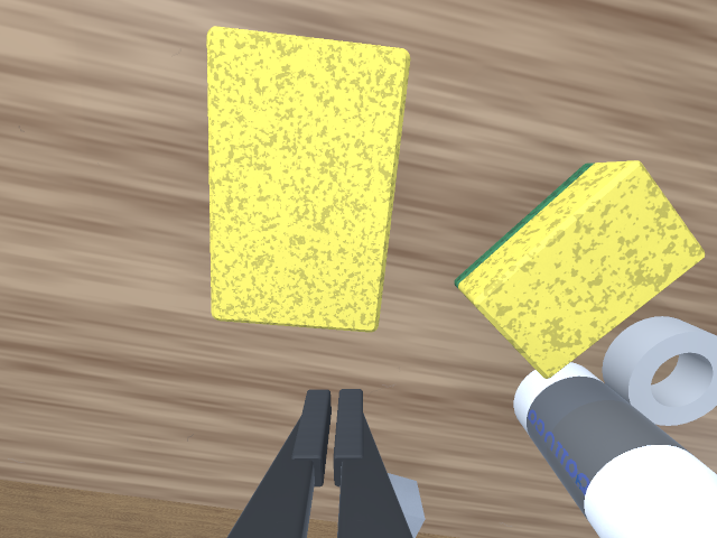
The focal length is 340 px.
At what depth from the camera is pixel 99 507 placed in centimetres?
105.6

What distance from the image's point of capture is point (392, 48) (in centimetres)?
12.2

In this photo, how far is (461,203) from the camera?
0.556 ft

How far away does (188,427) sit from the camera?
0.199 metres

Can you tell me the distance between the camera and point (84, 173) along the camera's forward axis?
0.161m

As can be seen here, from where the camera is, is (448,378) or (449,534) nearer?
(448,378)

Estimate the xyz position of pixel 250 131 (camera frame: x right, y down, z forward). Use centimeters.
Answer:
(-4.0, -5.1, 12.7)

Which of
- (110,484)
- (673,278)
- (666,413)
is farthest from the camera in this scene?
(110,484)

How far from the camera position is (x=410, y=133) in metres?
0.160

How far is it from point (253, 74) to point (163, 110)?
0.200ft

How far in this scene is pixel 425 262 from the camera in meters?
0.177

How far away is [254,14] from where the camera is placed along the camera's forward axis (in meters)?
0.146

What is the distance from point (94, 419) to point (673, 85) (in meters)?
0.344

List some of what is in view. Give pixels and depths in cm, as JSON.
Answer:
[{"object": "bottle", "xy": [616, 458], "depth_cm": 13.4}, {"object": "sponge", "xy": [580, 263], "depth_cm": 14.5}]

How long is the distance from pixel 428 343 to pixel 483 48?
145 millimetres

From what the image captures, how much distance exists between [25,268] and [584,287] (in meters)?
0.266

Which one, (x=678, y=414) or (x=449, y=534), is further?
(x=449, y=534)

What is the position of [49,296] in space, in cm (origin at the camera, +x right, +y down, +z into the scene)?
(-15.9, 1.4, 17.6)
